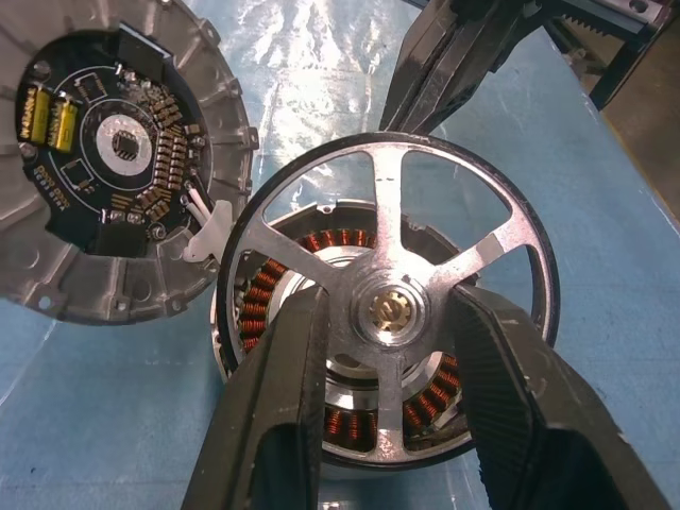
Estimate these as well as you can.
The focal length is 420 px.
What's the as-the-crow-flies distance from the surface at <510, 344> to the surface at <116, 287>? -> 8.9 cm
What's the as-the-crow-flies distance from the surface at <528, 443> to the surface at <251, 51>? -> 28.8 cm
What's the as-the-crow-flies distance from the surface at <235, 251> to the surface at <508, 243>? -> 6.4 cm
Which has more distance from the camera: the surface at <528, 443> or the surface at <235, 251>? -> the surface at <235, 251>
distance from camera to the surface at <251, 51>? -> 27.9 cm
What's the distance from my viewpoint to the surface at <116, 287>? -> 10.2 cm
